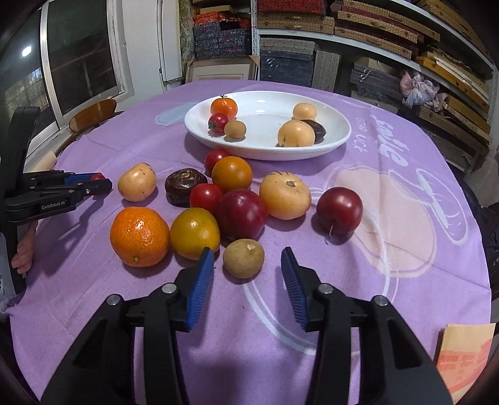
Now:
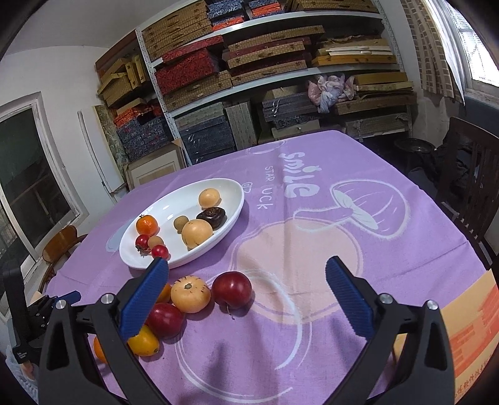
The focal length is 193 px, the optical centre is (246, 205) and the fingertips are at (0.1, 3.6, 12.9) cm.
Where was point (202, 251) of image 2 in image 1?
[298, 156]
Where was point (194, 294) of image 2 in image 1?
[302, 195]
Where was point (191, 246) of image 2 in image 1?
[289, 145]
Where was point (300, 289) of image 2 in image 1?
[393, 241]
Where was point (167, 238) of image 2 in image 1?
[246, 129]
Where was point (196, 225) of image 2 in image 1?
[300, 127]
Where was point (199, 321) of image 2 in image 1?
[282, 232]
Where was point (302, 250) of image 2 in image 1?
[395, 206]
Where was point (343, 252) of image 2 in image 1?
[425, 229]
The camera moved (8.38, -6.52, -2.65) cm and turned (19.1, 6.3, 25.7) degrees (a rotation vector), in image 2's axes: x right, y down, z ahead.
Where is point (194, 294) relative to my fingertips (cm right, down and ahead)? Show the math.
Same point in image 1: (302, 195)
Lens distortion: too large to triangulate
Depth ≈ 17.5 cm
Right of the camera ≈ -5.2 cm
Down from the camera ≈ 9.0 cm
Offset = (right, down, depth) - fingertips = (-5.2, 9.0, 17.5) - (0.1, 3.6, 12.9) = (-5.3, 5.4, 4.6) cm
Would closing now pinch that exact spot? no
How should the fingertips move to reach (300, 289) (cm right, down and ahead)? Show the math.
Same point in image 1: (393, 241)
Lens distortion: too large to triangulate
Depth ≈ 17.7 cm
Right of the camera ≈ 5.6 cm
Down from the camera ≈ 8.6 cm
Offset = (right, down, depth) - fingertips = (5.6, 8.6, 17.7) - (0.1, 3.6, 12.9) = (5.5, 5.0, 4.8) cm
Would closing now pinch that exact spot? no
